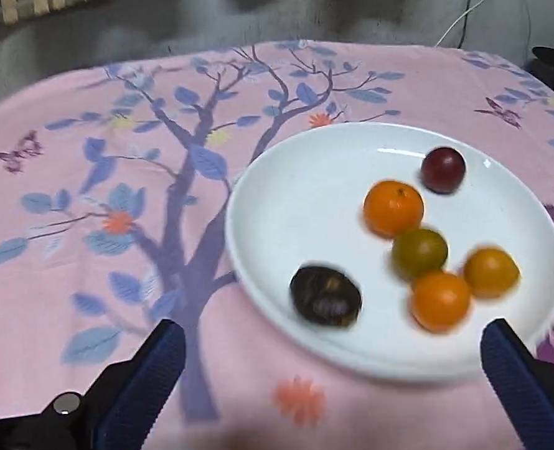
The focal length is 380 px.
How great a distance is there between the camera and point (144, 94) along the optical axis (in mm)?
439

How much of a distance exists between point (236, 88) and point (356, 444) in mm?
399

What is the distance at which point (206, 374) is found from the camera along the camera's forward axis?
21.5 cm

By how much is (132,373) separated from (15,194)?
1.099ft

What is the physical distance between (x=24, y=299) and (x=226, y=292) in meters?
0.162

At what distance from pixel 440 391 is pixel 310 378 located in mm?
79

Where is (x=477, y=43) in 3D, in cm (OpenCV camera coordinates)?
(60.7, -57.1, 97.7)

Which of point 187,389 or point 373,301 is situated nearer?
point 187,389

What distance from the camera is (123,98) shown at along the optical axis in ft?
1.434

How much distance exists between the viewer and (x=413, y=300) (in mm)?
222

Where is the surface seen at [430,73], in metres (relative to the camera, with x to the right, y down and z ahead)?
(0.223, -0.228, 0.507)

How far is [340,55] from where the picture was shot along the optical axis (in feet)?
1.765

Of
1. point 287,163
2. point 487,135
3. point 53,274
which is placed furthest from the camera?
point 487,135

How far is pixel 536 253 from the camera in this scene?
0.249 m

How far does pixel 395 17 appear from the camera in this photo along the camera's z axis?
0.930 meters

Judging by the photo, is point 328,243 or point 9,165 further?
point 9,165

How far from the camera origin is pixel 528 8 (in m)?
0.906

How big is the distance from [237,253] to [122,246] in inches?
4.22

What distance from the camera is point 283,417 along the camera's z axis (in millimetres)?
195

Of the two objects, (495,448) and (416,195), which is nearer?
(495,448)

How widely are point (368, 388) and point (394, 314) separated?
0.182 feet

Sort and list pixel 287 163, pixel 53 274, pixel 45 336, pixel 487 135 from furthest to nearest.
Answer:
pixel 487 135 → pixel 287 163 → pixel 53 274 → pixel 45 336

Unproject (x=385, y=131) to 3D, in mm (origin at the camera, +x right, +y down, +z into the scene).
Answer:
(103, -91, 351)
